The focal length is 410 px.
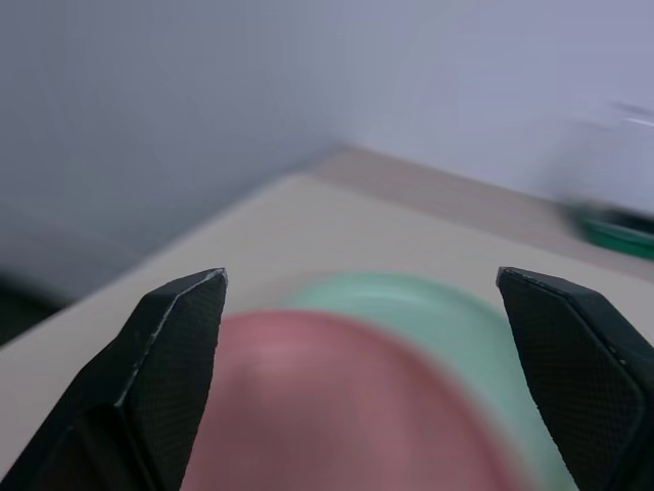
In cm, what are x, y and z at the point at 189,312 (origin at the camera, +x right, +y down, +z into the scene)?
(-2.7, 1.2, 7.8)

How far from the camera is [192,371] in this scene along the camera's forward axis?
0.078 m

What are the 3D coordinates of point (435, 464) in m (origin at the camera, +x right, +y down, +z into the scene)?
(0.044, 0.088, 0.165)

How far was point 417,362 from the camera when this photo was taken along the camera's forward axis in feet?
0.620

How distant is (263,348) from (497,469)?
0.116 metres

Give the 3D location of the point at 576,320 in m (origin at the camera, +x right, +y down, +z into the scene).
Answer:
(0.043, 0.013, 0.070)

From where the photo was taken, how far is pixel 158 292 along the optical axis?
0.254ft

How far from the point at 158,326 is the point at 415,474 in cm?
14.2

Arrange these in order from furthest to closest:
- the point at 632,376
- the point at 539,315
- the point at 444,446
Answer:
1. the point at 444,446
2. the point at 539,315
3. the point at 632,376

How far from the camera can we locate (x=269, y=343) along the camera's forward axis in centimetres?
21.0

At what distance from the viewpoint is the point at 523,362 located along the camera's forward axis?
0.295ft

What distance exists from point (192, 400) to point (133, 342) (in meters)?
0.020

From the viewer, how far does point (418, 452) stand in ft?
0.559

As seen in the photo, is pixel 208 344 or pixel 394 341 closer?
pixel 208 344

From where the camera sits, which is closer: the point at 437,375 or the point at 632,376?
the point at 632,376

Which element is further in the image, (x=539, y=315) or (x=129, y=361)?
(x=539, y=315)

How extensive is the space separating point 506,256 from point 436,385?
0.292 m

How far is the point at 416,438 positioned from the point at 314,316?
7.6 centimetres

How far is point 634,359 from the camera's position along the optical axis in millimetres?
60

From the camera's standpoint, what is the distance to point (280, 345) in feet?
0.687

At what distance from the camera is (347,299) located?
294mm

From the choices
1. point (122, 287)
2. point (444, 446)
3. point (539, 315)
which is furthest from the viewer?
point (122, 287)
